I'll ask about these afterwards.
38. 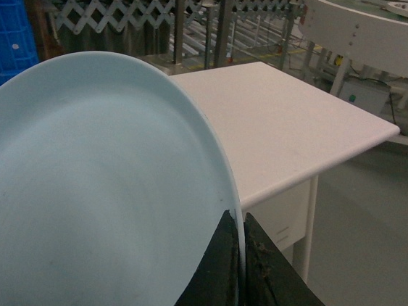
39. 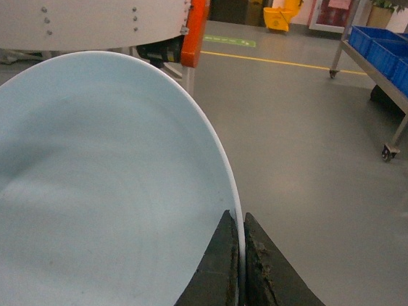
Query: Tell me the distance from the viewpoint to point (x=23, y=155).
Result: 151 mm
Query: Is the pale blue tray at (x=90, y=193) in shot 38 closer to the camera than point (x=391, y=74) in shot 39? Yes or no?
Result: yes
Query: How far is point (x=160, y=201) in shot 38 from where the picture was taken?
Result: 122 mm
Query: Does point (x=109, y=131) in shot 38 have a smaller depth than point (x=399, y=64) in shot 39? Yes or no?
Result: yes
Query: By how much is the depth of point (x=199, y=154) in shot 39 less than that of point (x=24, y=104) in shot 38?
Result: 37 mm
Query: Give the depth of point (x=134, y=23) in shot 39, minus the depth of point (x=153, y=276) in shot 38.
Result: 1272 mm
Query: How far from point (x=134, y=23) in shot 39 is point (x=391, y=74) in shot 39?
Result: 1742 mm
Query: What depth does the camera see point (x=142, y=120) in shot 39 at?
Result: 131 mm
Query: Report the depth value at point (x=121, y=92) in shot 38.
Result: 138 mm
